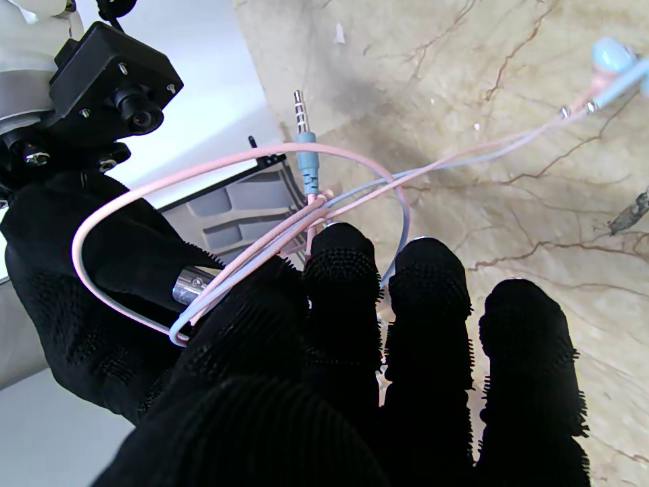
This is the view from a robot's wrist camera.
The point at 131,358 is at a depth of 15 cm.
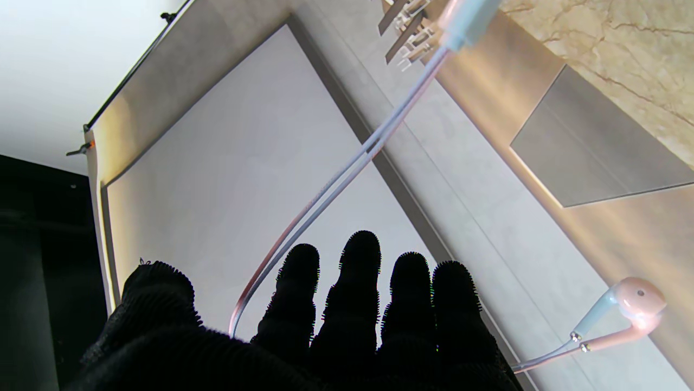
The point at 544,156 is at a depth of 43 cm.
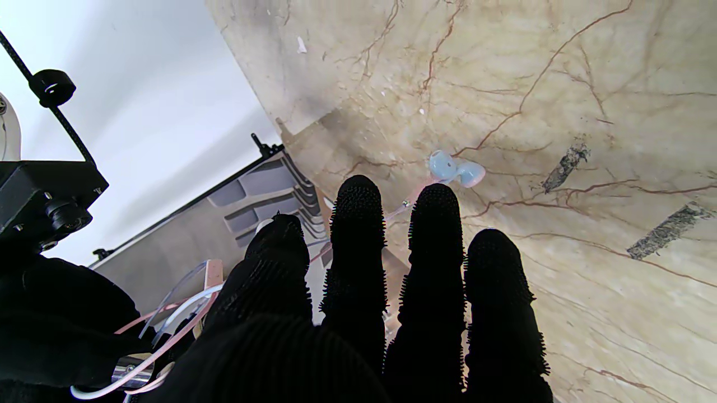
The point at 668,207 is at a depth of 14 cm.
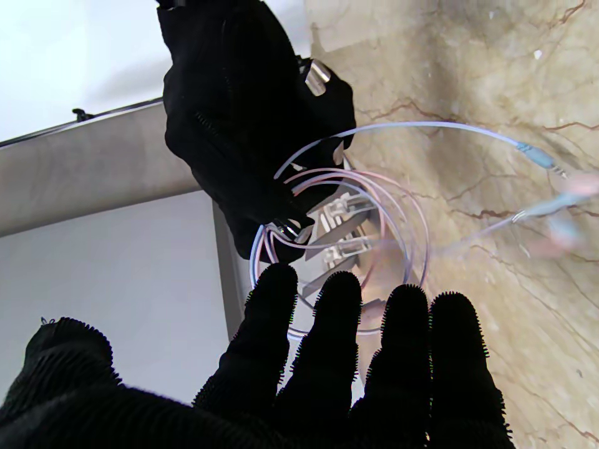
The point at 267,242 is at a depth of 19 cm.
